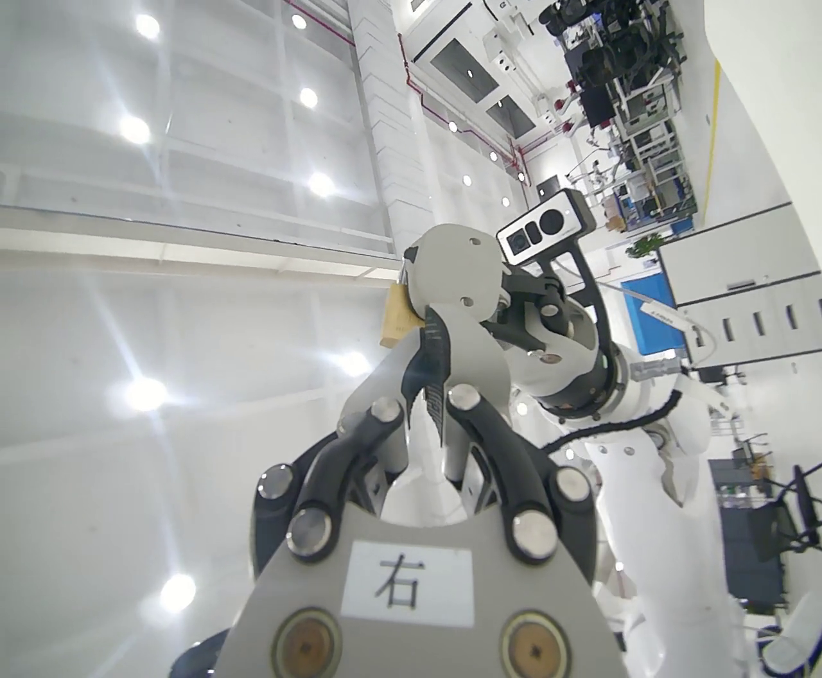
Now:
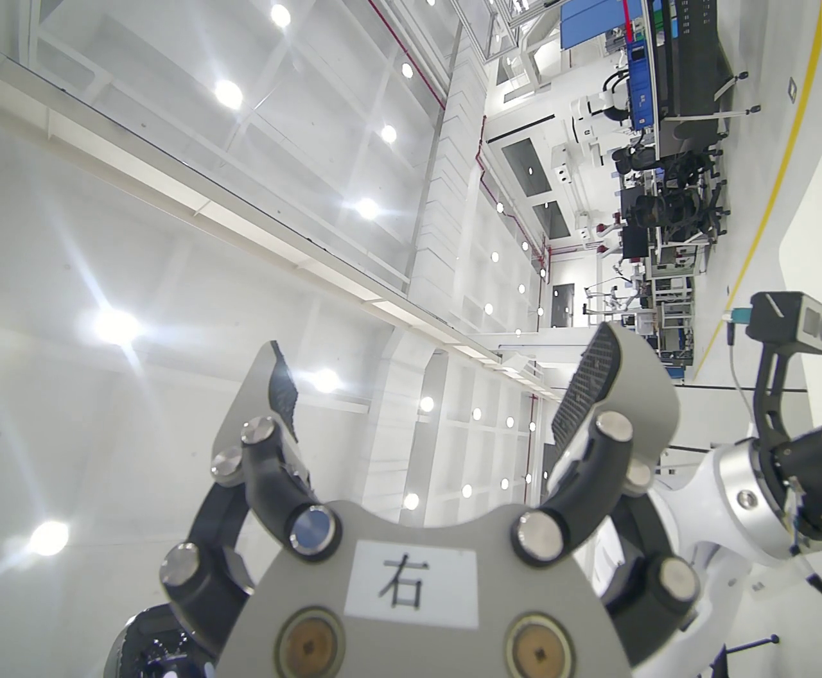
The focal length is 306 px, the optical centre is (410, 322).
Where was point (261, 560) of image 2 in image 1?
hidden
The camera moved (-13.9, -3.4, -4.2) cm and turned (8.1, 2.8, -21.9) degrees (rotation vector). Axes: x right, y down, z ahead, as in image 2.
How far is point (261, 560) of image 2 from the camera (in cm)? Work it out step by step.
Match in image 1: hidden, so can't triangulate
Depth by eye: about 309.7 cm
